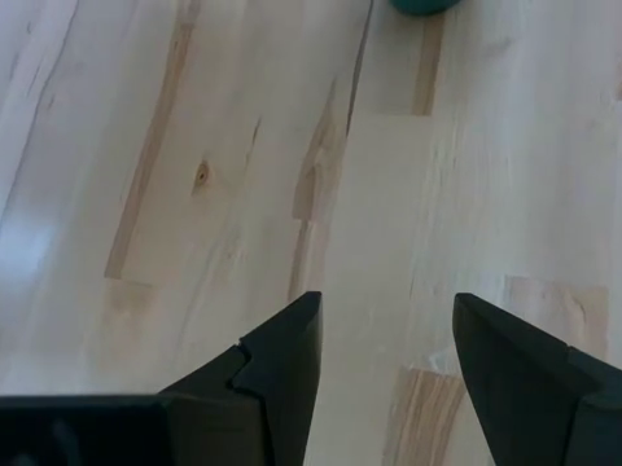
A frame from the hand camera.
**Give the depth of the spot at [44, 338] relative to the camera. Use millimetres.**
279 millimetres, roughly.

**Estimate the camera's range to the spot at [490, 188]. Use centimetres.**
About 22.7 centimetres.

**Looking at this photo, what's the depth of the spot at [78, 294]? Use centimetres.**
28.2 centimetres from the camera.

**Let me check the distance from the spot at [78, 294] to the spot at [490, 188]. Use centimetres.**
My estimate is 26.3 centimetres.

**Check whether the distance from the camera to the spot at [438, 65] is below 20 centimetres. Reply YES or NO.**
NO

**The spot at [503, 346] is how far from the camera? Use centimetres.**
About 7.5 centimetres.

